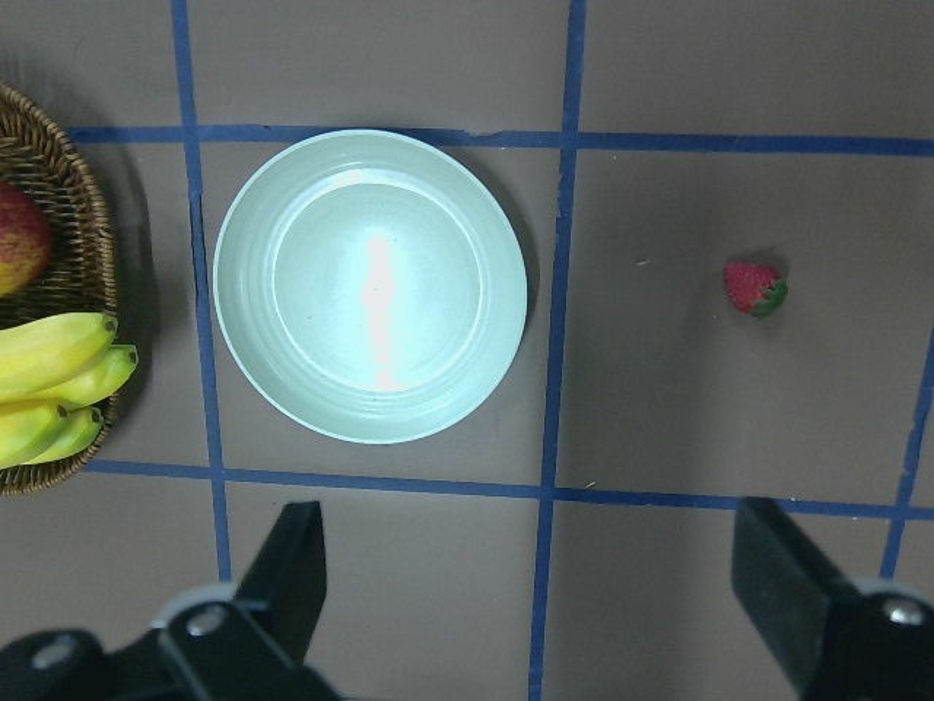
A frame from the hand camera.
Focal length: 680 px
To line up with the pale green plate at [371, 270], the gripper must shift left.
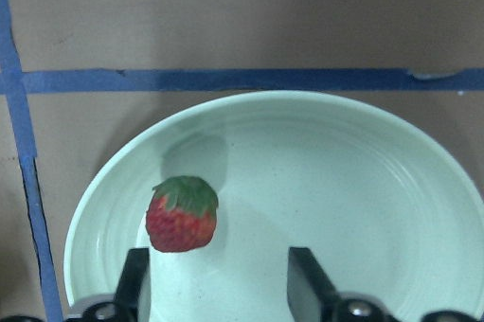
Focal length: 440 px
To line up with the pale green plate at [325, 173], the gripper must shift right.
